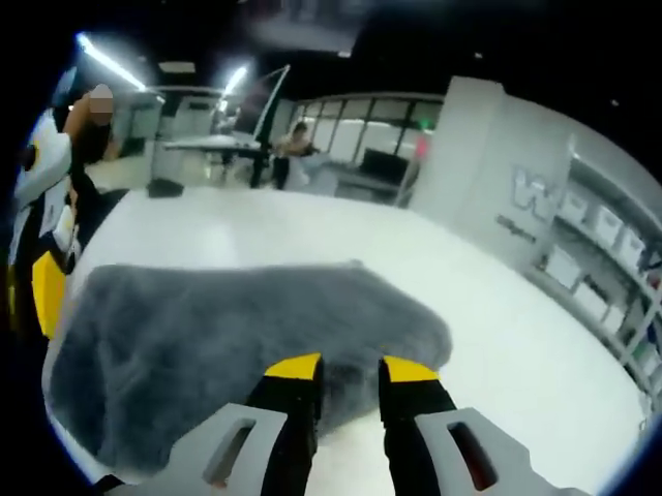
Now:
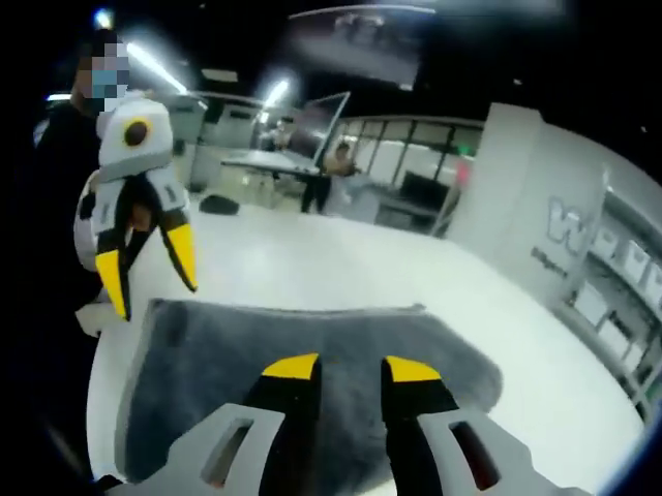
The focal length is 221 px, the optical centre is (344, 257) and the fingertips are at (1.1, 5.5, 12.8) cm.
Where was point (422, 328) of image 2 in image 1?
[350, 280]
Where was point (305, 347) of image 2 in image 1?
[228, 303]
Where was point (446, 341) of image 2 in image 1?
[377, 293]
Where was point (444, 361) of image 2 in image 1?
[375, 314]
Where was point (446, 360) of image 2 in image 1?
[377, 312]
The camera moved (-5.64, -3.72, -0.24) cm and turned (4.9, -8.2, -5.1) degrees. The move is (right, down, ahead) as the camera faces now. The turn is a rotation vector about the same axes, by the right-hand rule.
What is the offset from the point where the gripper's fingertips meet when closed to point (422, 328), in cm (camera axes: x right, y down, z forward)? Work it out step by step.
Match in image 1: (350, 280)
Lens distortion: too large to triangulate
Depth ≈ 25.8 cm
Right of the camera ≈ 9.9 cm
Down from the camera ≈ 9.0 cm
From the fingertips = (right, down, depth) - fingertips = (9.9, 9.0, 25.8) - (1.1, 5.5, 12.8) = (8.8, 3.5, 13.0) cm
Between the fingers? no
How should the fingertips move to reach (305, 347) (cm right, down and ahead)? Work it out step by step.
Match in image 1: (228, 303)
Lens distortion: too large to triangulate
Depth ≈ 19.1 cm
Right of the camera ≈ -3.6 cm
Down from the camera ≈ 8.4 cm
From the fingertips = (right, down, depth) - fingertips = (-3.6, 8.4, 19.1) - (1.1, 5.5, 12.8) = (-4.7, 2.9, 6.3) cm
Between the fingers? no
